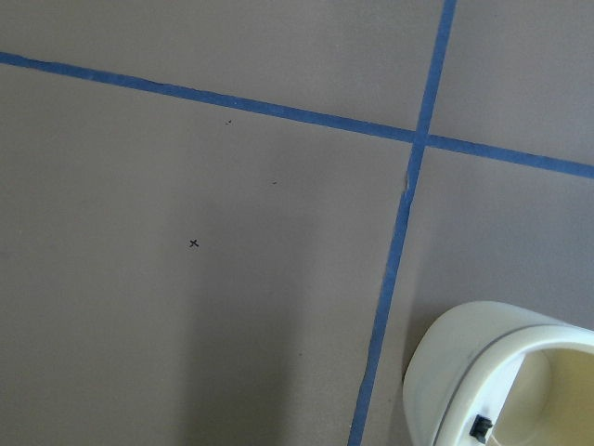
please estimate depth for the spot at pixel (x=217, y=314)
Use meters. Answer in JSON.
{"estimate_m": 0.366}
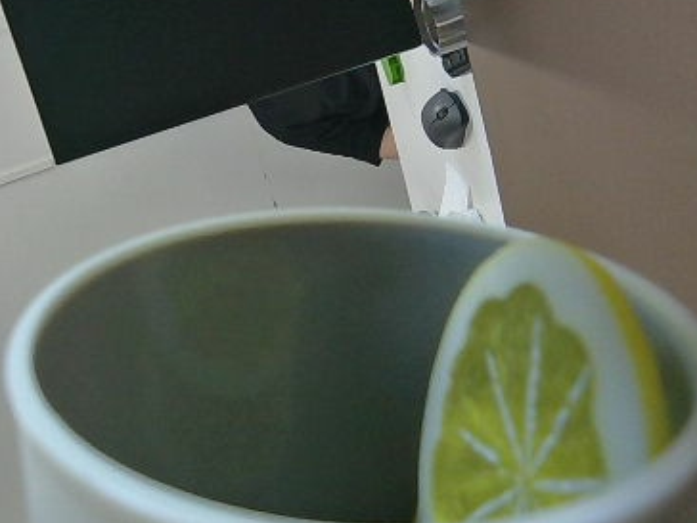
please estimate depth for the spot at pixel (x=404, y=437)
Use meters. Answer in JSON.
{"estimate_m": 0.136}
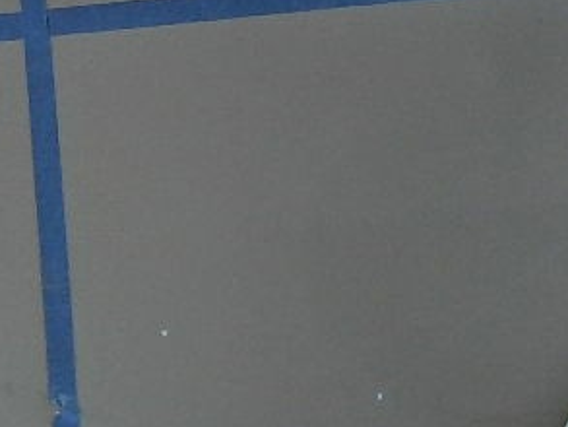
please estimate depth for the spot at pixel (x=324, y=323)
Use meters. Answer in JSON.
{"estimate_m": 0.323}
